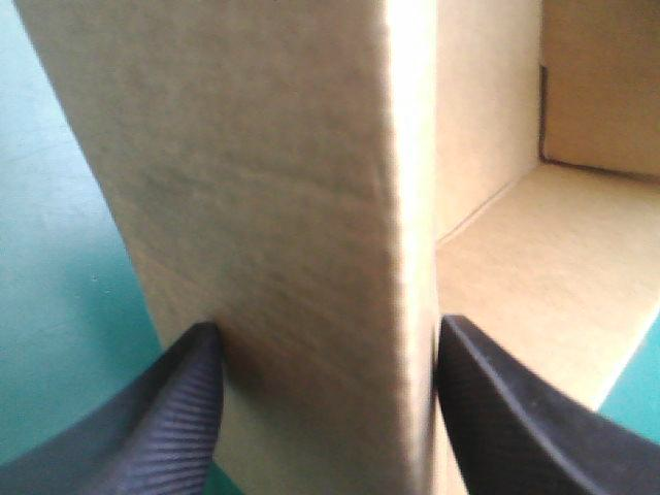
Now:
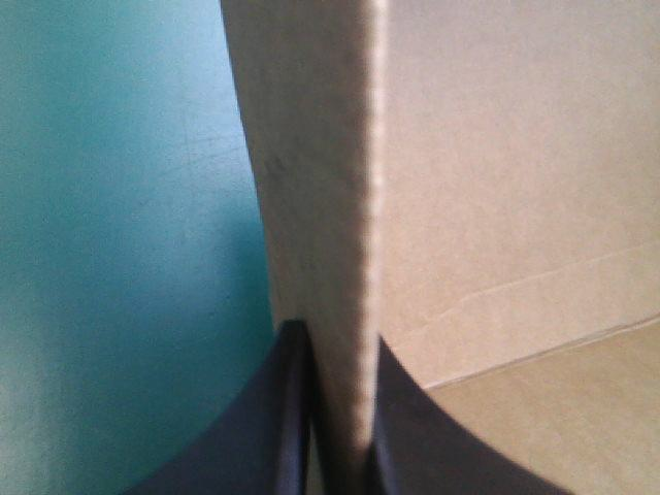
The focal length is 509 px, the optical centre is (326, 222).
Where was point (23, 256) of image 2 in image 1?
out of view
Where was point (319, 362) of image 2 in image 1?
on the gripper
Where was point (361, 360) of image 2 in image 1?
moved
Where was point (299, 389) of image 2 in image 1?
on the gripper
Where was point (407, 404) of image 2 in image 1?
on the gripper
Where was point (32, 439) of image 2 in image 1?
out of view
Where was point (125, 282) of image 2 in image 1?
out of view
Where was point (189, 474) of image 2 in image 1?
on the gripper
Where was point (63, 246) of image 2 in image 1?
out of view
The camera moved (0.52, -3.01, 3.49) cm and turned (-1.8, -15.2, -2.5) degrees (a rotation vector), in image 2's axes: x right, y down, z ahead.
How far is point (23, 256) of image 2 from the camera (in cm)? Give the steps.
In image 1: out of view, so can't triangulate
Depth ≈ 29.9 cm
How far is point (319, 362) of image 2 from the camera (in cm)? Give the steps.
In image 1: it moves with the camera, so can't triangulate
Depth ≈ 9.9 cm
